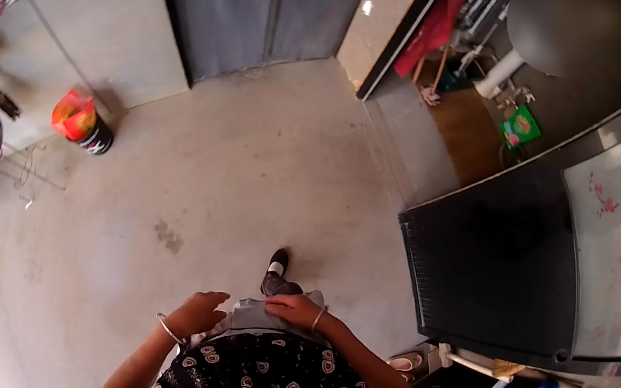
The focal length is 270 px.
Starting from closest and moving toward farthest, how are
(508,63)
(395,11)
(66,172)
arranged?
1. (395,11)
2. (66,172)
3. (508,63)

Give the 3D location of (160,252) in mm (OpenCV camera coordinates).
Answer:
(-737, 306, 1196)

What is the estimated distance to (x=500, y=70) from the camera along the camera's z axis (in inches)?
69.62

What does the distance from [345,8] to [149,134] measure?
51.09 inches

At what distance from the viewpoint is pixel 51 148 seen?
1127mm

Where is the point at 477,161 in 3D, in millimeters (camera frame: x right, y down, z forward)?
(1307, -225, 1826)

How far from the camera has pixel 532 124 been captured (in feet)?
5.629

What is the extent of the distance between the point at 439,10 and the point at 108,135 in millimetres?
1781

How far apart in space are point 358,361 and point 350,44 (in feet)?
5.332

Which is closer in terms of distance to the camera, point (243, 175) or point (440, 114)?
point (243, 175)

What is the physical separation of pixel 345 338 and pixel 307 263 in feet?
2.973

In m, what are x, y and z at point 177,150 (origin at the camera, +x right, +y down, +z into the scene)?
(-0.705, -0.224, 1.319)

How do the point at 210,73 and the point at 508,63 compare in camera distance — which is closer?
the point at 210,73

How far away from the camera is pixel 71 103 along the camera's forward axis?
2.925 feet

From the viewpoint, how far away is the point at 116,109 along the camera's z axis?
1.214 metres

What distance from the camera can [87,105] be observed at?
91.3cm

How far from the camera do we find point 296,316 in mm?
439

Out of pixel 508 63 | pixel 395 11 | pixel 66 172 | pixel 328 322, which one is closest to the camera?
pixel 328 322

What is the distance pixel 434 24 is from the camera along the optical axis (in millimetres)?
1029

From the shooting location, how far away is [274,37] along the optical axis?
4.233ft

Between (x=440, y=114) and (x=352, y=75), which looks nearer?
(x=352, y=75)

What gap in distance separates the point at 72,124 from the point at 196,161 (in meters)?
0.696

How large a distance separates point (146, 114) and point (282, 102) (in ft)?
2.708
